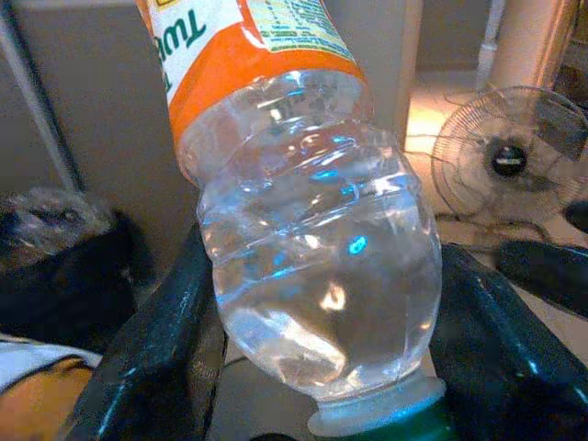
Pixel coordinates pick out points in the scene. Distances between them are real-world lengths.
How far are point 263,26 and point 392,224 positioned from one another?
0.05 metres

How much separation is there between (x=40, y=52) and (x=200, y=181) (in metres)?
0.97

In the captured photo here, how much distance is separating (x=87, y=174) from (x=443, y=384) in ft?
3.49

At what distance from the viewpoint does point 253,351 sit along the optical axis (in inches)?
2.82

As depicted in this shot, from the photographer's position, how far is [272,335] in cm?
7.1

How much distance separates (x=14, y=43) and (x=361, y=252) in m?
1.03

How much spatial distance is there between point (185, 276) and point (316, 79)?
2.02 inches

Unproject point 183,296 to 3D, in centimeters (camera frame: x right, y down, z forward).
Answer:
(-2.0, 1.3, 6.6)

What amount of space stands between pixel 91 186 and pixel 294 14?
1.04 meters

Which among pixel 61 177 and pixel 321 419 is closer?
pixel 321 419

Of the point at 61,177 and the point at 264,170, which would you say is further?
the point at 61,177

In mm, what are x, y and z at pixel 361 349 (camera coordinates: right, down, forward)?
(12, 24, 71)

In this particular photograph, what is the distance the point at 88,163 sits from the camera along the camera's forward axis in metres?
0.93

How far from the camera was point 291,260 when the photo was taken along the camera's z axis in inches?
2.78

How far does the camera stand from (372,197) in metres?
0.07

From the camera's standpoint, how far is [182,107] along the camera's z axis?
87mm

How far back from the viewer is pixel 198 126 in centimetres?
8.3

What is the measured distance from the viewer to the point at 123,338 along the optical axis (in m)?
0.06

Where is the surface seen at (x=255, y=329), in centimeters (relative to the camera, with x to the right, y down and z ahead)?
(-0.8, 2.0, 7.1)

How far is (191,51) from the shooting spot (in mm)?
89
